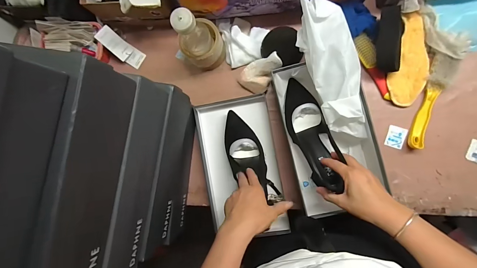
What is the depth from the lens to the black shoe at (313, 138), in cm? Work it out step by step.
Opposite edges: (288, 79), (342, 192)
True size across the line of sight ≈ 25.8 cm
Size in pixels = √((342 − 288)² + (192 − 79)²) = 125 px
Focal length ≈ 250 px
Distance from the camera = focal length × true size ÷ size in pixels = 250 × 25.8 ÷ 125 = 51.6 cm
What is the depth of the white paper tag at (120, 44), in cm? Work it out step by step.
Opposite edges: (98, 31), (141, 64)
True size across the line of sight ≈ 13.4 cm
Size in pixels = √((141 − 98)² + (64 − 31)²) = 54 px
Distance from the camera = focal length × true size ÷ size in pixels = 250 × 13.4 ÷ 54 = 62.0 cm
